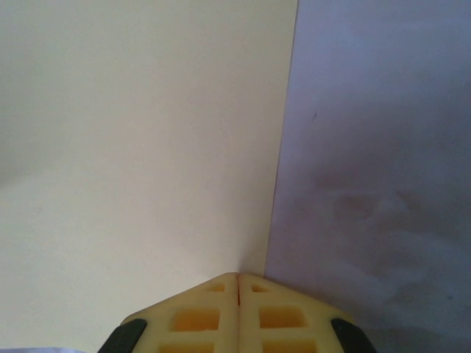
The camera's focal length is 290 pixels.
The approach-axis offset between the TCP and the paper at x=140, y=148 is 0.03 meters.
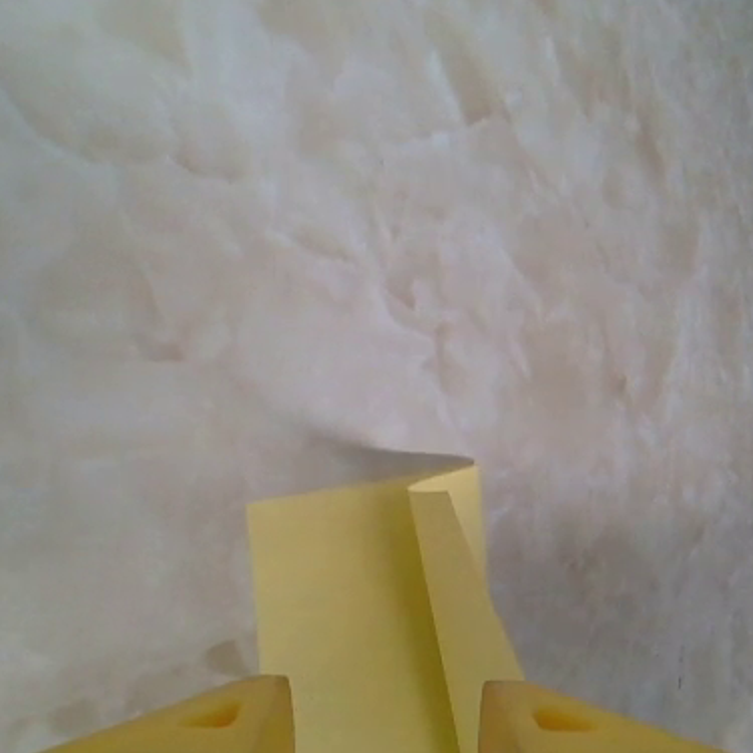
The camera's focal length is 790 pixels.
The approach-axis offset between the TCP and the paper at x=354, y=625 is 0.10 meters.
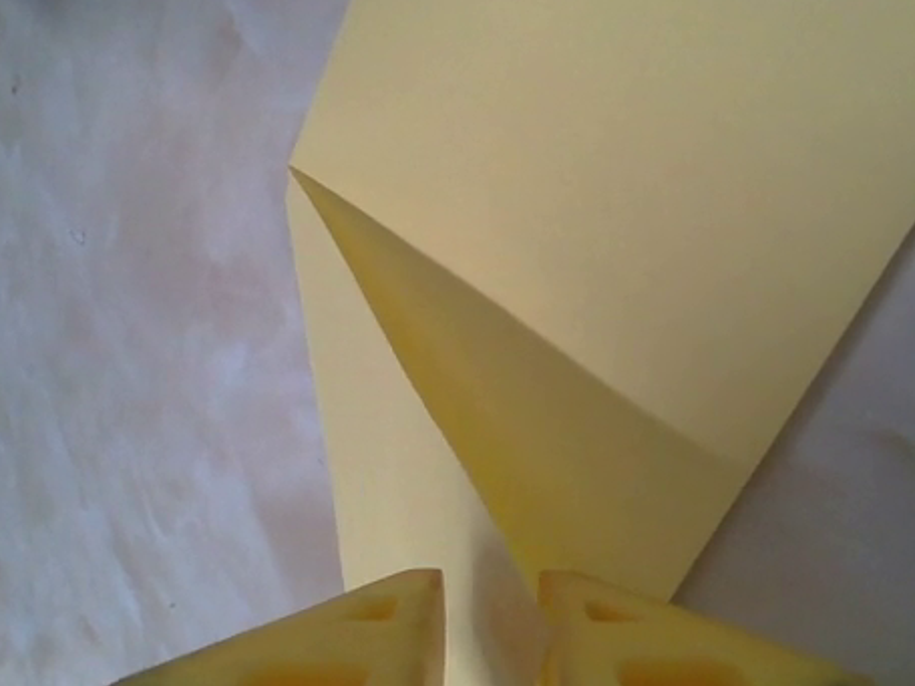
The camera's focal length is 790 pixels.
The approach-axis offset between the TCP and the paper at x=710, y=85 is 0.03 meters.
